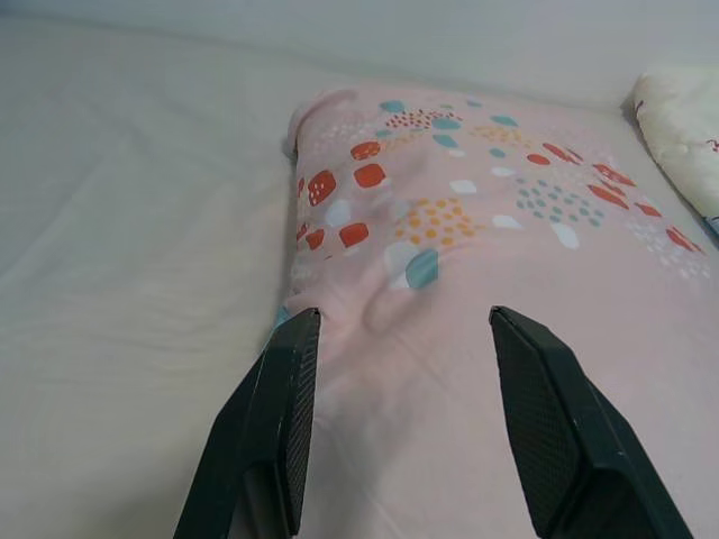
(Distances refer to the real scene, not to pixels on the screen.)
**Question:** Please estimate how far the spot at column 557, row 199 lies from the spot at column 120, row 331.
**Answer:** Roughly 36.3 cm

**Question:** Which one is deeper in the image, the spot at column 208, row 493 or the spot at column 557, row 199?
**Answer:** The spot at column 557, row 199

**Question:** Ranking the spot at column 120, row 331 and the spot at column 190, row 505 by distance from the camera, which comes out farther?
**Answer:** The spot at column 120, row 331

